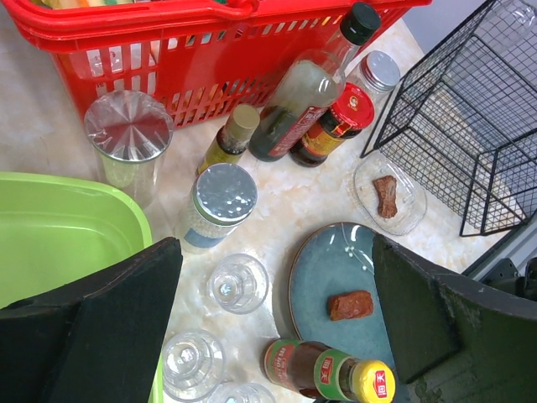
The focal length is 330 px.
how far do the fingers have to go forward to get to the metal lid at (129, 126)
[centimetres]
14.0
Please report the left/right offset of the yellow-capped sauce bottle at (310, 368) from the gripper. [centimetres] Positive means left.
-3.4
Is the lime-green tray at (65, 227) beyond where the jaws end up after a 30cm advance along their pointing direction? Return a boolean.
false
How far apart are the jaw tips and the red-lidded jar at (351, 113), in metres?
0.301
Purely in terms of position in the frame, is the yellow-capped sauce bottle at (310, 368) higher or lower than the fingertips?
lower
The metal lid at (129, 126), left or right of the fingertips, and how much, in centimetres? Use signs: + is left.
12.2
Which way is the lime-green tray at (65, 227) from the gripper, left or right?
left
